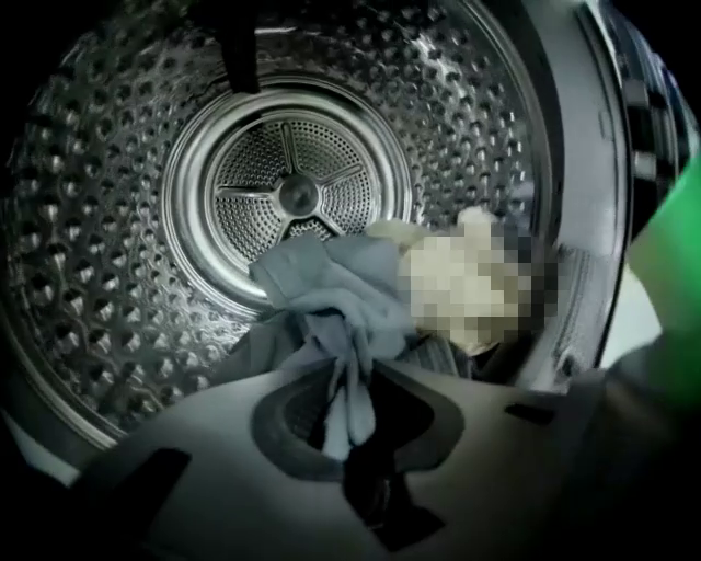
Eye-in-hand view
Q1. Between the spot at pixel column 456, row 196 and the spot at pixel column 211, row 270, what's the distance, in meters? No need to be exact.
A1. Approx. 0.54m.

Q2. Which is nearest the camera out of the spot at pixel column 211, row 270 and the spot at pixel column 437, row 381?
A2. The spot at pixel column 437, row 381.

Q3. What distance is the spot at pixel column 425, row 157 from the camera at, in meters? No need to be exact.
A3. Approx. 0.32m.

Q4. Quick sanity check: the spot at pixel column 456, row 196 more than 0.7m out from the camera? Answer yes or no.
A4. No.

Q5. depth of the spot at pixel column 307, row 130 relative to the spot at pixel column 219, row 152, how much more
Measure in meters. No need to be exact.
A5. Approx. 0.06m.

